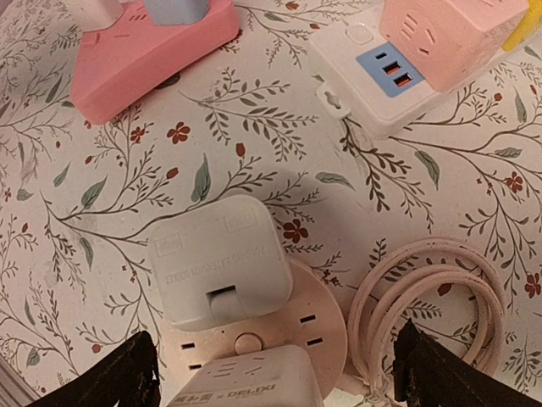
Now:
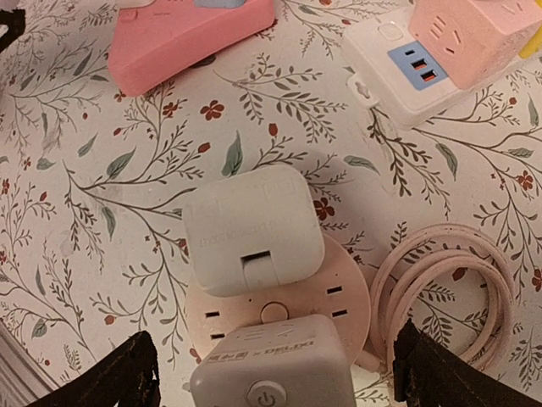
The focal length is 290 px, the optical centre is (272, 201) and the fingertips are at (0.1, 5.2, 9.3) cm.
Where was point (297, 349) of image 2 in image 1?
[258, 394]
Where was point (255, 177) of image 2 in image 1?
[215, 210]
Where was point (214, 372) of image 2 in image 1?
out of view
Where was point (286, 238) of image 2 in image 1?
[250, 272]
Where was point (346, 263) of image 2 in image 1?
[319, 290]
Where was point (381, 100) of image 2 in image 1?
[353, 110]
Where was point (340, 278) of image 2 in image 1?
[313, 306]
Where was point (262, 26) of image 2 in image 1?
[225, 39]
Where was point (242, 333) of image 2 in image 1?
[214, 368]
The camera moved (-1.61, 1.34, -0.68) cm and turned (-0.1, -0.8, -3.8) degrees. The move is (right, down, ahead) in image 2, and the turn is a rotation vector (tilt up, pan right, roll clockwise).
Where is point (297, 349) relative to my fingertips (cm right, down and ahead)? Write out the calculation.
Match in image 1: (258, 394)
Lens distortion: too large to triangulate
Depth ≈ 8.7 cm
Right of the camera ≈ 0.8 cm
Down from the camera ≈ 4.9 cm
Offset = (right, down, depth) - fingertips = (0.8, 4.9, 8.7) - (0.1, 5.2, 9.3) = (0.7, -0.3, -0.6) cm
Would closing now pinch that exact spot? yes
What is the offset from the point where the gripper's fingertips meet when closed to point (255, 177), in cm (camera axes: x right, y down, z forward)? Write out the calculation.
Match in image 1: (215, 210)
Lens distortion: small
With the camera's turn undone = (215, 210) rotated by (0.1, 0.8, 3.8) degrees = (219, 206)
Shift in x = 219 - 255 = -36 px
Pixels from centre = 219 - 272 = -53 px
Depth = (focal length * move right - pixels from centre * move ahead) / shift = (290 * (-1.61) - (-53) * (-0.68)) / (-36) = (-466.9 - 36.04) / (-36) = -502.94 / (-36) = 14.0 cm
Right of the camera = (x - centre x) * depth / focal length = (255 - 272) * 14.0 / 290 = -0.8 cm
Down from the camera = (y - centre y) * depth / focal length = (177 - 201) * 14.0 / 290 = -1.2 cm
Offset = (right, down, depth) - fingertips = (-0.8, -1.2, 14.0) - (0.1, 5.2, 9.3) = (-0.9, -6.4, 4.7) cm
Would closing now pinch that exact spot? no
